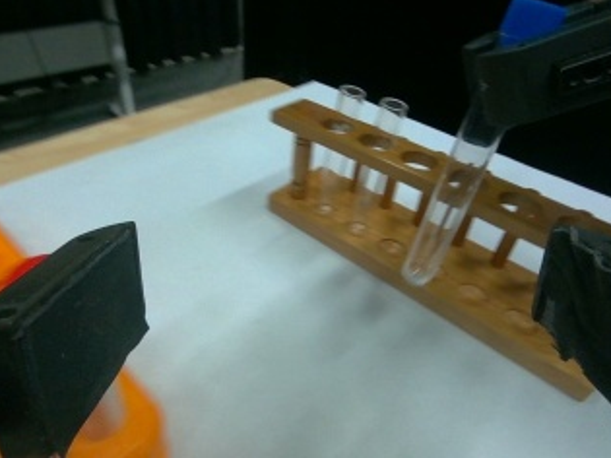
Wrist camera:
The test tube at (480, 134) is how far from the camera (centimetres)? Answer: 14.1 centimetres
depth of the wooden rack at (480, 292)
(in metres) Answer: 0.266 metres
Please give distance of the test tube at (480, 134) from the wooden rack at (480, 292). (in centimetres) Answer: 15.4 centimetres
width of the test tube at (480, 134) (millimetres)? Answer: 13 millimetres
